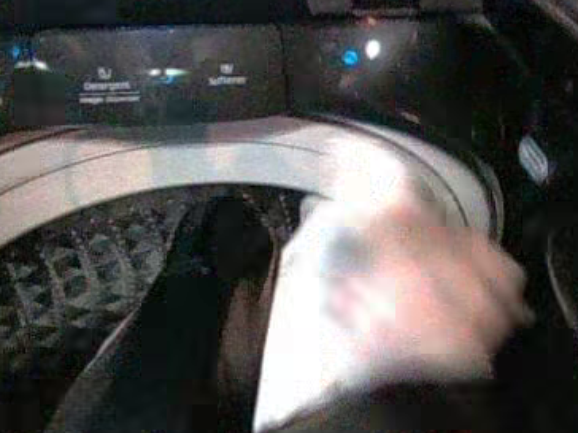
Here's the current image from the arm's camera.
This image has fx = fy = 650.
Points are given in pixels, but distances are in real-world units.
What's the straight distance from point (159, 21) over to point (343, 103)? 15.7 cm
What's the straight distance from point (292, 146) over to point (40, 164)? 21.0 cm
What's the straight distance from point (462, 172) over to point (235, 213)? 44.5 cm
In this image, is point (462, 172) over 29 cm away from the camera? yes
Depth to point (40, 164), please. 56.6 cm
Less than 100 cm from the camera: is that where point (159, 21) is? yes
